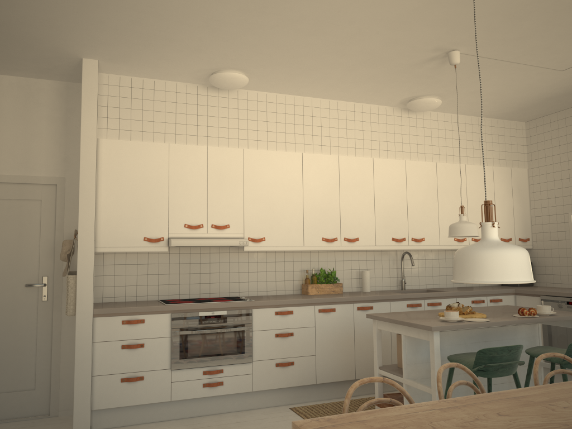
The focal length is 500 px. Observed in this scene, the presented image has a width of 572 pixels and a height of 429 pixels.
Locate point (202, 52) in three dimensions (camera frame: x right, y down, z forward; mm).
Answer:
(-650, -1230, 3855)

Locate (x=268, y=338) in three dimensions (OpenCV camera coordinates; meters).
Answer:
(-0.15, 1.12, 4.32)

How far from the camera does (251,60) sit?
402 centimetres

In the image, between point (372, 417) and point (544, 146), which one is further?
point (544, 146)

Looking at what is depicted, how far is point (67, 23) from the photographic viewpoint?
3.35 meters

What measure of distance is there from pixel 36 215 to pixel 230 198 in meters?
1.67

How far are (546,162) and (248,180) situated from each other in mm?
3532

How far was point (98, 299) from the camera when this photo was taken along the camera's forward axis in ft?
14.3

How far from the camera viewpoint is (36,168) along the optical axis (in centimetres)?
428

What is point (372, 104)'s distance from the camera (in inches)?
206

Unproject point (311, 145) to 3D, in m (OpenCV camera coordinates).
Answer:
(0.25, -0.65, 4.92)

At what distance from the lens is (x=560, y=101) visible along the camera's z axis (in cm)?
523

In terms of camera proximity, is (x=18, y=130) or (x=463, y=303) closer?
(x=18, y=130)

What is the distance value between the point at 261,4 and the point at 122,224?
215 cm

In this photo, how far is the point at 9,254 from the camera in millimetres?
4180

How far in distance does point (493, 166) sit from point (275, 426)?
3.82 m

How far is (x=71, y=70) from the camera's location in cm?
418

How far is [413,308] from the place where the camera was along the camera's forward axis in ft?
16.1

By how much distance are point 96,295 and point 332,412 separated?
2273 mm

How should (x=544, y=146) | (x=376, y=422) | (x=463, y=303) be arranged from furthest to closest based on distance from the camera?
(x=544, y=146) > (x=463, y=303) > (x=376, y=422)

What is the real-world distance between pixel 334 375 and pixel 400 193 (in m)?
1.99

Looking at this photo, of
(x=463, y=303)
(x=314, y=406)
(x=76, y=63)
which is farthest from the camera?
(x=463, y=303)

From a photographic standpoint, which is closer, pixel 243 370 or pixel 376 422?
pixel 376 422
